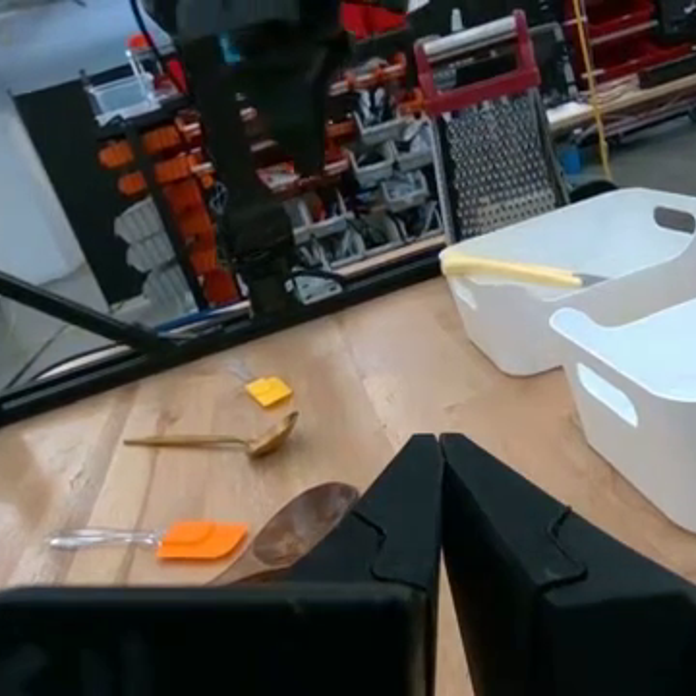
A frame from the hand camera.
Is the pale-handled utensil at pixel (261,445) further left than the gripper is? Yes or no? yes
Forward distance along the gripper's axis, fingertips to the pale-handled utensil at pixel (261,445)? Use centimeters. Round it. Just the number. 33
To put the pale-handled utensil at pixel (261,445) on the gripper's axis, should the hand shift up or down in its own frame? down
